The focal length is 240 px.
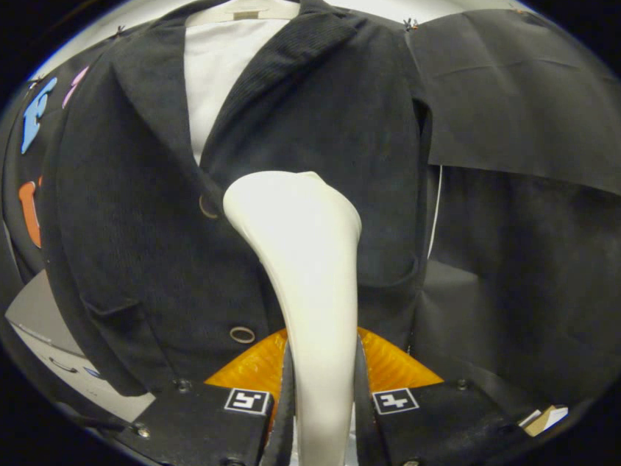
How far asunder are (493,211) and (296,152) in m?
0.660

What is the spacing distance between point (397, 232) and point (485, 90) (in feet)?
2.057

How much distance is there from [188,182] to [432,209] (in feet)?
2.596

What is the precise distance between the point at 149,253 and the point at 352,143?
0.612ft

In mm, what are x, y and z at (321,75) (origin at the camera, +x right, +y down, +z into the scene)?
(6, -153, 157)

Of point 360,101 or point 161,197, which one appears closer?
point 161,197

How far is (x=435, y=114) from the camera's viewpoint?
23.37 inches

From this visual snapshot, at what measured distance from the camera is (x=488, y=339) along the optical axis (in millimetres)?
558

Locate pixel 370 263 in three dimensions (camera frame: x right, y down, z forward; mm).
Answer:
(50, 30, 195)

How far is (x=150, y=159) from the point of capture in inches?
5.13

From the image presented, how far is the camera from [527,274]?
44.1 centimetres

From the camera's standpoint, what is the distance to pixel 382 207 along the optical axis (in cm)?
19.2

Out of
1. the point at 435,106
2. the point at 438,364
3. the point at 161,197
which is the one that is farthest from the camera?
the point at 438,364

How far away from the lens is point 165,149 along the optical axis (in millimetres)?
128

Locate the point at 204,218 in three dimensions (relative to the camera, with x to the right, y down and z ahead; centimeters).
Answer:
(-7.4, -1.2, 15.4)

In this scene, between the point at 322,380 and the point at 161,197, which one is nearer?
the point at 322,380

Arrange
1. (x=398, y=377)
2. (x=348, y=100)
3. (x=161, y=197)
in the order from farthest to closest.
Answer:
1. (x=348, y=100)
2. (x=161, y=197)
3. (x=398, y=377)

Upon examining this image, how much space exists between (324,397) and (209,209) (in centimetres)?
14.8

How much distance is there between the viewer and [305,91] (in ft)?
0.522

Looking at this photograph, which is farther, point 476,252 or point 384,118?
point 476,252

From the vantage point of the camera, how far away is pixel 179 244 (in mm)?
154

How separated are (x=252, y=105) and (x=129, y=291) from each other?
19.1 centimetres

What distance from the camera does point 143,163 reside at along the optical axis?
0.130 m
